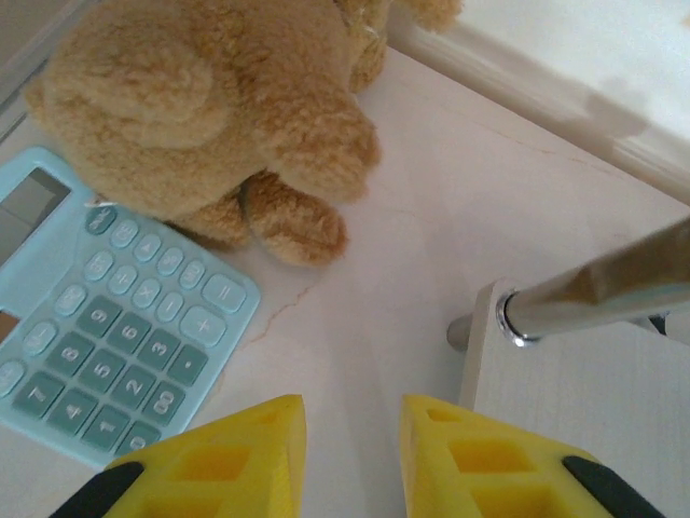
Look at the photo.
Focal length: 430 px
[request] What distance separates the light blue calculator at (97, 335) from the camera in centimetres?
[reply] 21.4 cm
[request] Distance of the brown plush bear at (216, 107) from the lens in centimetres?
[reply] 16.5 cm
[request] In this image, is the point at (648, 134) over 50 cm away from the camera?
[reply] no
[request] Find the depth of the point at (422, 457). Measure in centimetres.
[reply] 7.0 cm
[request] How far off is the point at (532, 296) from whoever took this picture in centimetres?
[reply] 20.9 cm
[request] Give the 3D distance separating the brown plush bear at (216, 107) and the light blue calculator at (97, 335). Measure in centimetres.
[reply] 13.3 cm
[request] Tell me how far it is between the point at (532, 296) and the point at (671, 80). Measure in centimetres.
[reply] 22.8 cm
